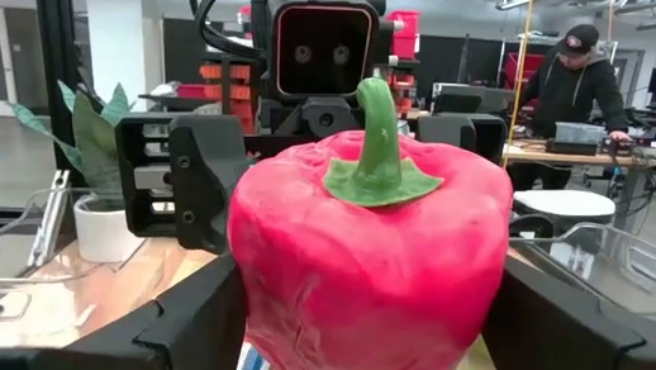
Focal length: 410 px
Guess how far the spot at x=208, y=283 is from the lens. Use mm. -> Roughly 81 millimeters from the viewpoint.
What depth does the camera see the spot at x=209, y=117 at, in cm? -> It's roughly 16.3 centimeters from the lens.
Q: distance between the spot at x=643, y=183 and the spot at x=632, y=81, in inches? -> Roughly 121.8 inches in a straight line.
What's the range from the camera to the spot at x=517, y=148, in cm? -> Roughly 232.9 centimeters.
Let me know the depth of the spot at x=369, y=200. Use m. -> Estimated at 0.080 meters.
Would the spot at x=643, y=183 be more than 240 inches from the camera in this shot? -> no
